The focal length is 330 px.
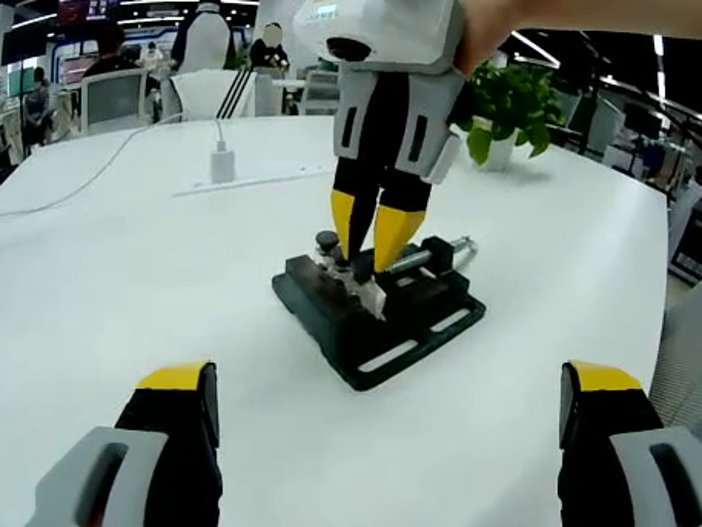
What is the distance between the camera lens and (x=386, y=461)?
16.5 centimetres

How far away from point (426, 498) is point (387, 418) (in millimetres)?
60

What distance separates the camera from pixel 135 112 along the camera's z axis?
1.411 meters

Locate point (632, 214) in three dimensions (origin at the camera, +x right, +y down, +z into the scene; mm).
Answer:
(795, -118, 663)

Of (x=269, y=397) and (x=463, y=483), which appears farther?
(x=269, y=397)

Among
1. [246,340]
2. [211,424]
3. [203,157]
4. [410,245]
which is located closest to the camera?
[211,424]

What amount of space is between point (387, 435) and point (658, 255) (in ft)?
2.200

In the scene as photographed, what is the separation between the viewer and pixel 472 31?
0.454ft

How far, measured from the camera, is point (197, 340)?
0.739 ft

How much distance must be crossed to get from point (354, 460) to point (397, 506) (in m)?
0.038

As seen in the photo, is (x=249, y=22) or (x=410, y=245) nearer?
(x=410, y=245)

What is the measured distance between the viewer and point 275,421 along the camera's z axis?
0.593 ft

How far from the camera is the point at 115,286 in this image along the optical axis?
253 mm

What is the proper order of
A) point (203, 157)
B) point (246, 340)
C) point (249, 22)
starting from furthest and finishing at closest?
point (249, 22), point (203, 157), point (246, 340)

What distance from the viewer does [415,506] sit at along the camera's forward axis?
0.139 meters

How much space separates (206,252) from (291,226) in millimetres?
112

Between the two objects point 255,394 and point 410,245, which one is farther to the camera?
point 410,245

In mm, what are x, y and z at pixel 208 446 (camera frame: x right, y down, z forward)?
(-43, 55, 79)

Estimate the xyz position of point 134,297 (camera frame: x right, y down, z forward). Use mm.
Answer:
(-197, 36, 248)

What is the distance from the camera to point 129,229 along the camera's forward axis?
0.339m

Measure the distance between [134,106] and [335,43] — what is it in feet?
6.296

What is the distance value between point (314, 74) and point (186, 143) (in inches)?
112.74

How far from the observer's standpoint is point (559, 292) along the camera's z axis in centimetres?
32.3
